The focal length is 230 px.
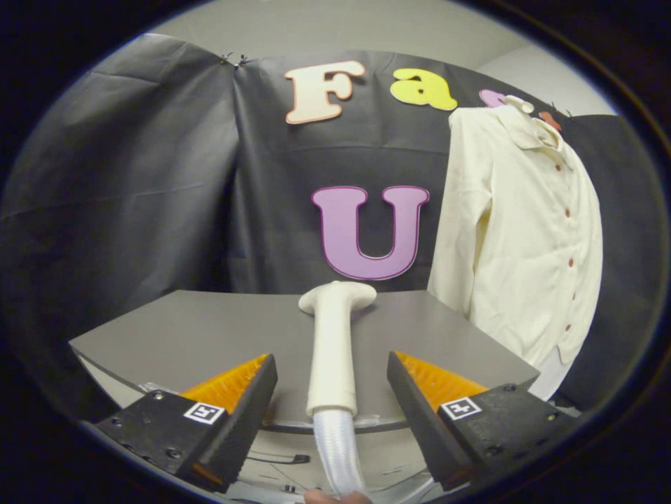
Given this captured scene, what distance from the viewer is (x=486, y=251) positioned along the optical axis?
10.03 inches

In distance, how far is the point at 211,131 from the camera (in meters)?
0.475

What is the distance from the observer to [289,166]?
1.990 feet

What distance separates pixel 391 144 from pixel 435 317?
54.4cm

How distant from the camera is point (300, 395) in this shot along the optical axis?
0.443 ft

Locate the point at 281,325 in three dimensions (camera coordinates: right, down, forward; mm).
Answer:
(-69, 105, 269)

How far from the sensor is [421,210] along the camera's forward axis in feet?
1.958

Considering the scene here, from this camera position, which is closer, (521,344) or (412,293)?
(521,344)

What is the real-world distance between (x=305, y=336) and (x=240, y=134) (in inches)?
25.35

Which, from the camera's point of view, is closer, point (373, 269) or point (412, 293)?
point (412, 293)

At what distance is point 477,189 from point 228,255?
591 millimetres

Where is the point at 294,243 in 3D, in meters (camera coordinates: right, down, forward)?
(-0.119, -0.030, 0.659)

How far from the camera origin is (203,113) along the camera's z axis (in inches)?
17.46

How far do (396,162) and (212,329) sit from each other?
616mm

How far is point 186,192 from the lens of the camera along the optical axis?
0.438m

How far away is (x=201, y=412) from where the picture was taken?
2.25 inches

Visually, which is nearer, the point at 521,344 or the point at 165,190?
the point at 521,344
